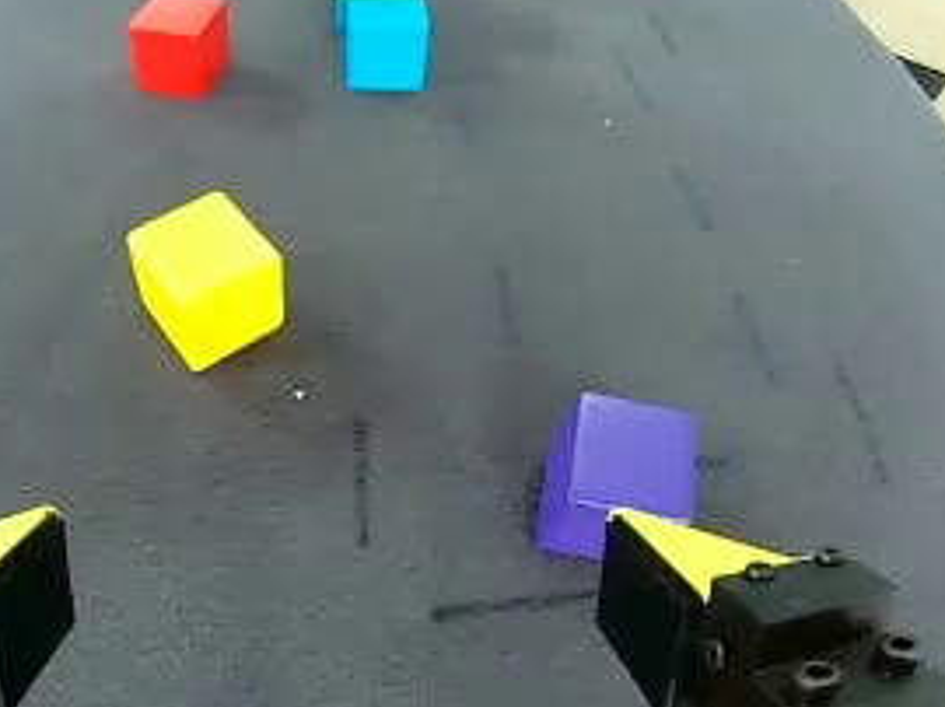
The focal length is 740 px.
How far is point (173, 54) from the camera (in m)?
0.264
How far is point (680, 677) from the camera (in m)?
0.069
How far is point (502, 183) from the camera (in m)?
0.251
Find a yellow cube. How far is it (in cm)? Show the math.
Pixel: (211, 271)
Edge pixels: (174, 211), (247, 343)
Size in pixels = √((247 − 174)² + (343 − 211)²) = 151 px
True size ≈ 4.0 cm
Distance from the camera = focal length × true size ÷ size in pixels = 740 × 4.0 ÷ 151 = 19.6 cm
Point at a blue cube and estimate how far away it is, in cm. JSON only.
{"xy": [390, 26], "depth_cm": 26.7}
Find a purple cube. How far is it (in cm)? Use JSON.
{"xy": [624, 453], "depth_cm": 15.1}
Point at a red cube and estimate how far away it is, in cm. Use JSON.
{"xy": [180, 33], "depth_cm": 25.8}
